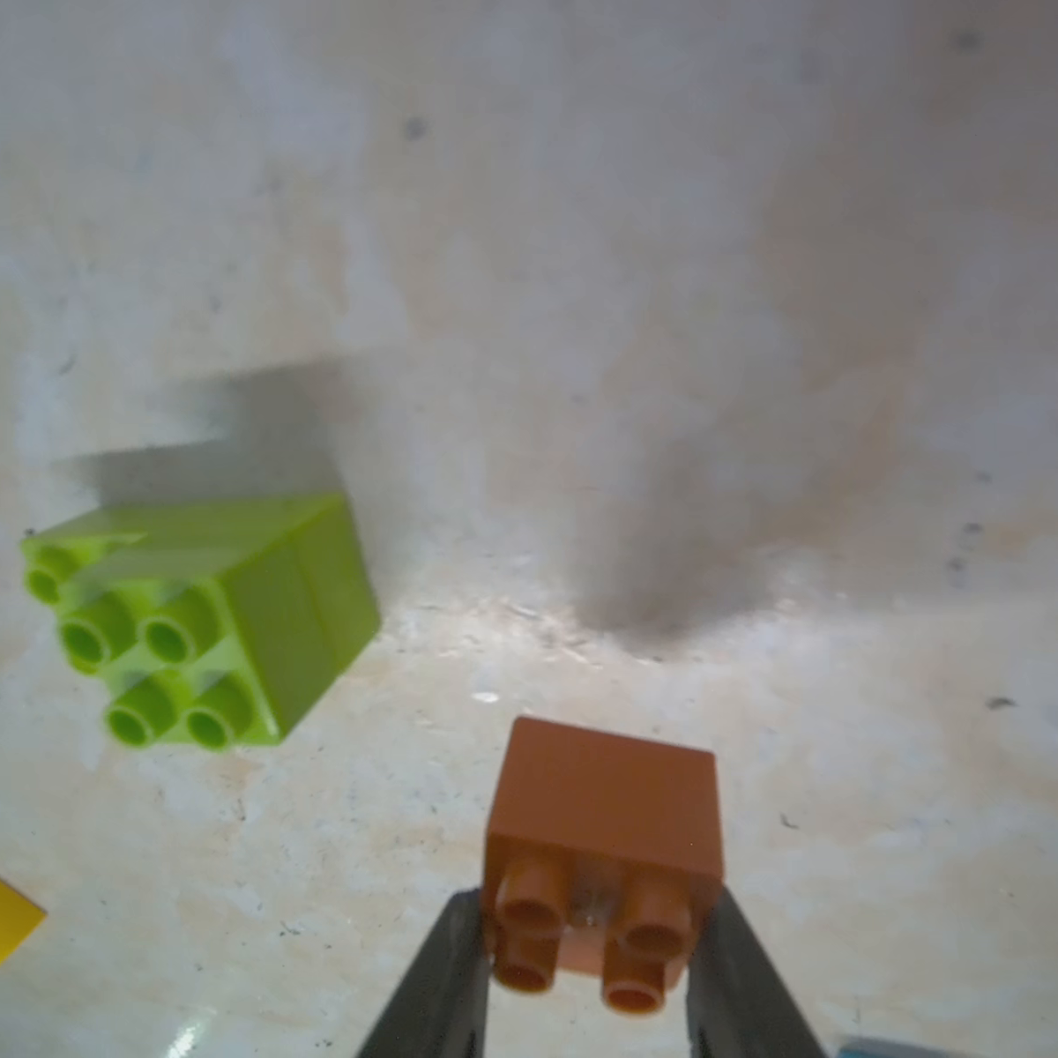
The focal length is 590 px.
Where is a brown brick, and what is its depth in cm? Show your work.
Position in the image: (604, 806)
Opposite edges: (487, 847), (720, 892)
Apparent span = sqrt((720 - 487)**2 + (892 - 847)**2) = 237 px
Real span ~ 3.1 cm
Depth = focal length * real span / apparent span = 590 * 3.1 / 237 = 7.7 cm
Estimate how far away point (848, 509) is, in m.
0.107
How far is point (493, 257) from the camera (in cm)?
9.8
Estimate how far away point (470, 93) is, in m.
0.089
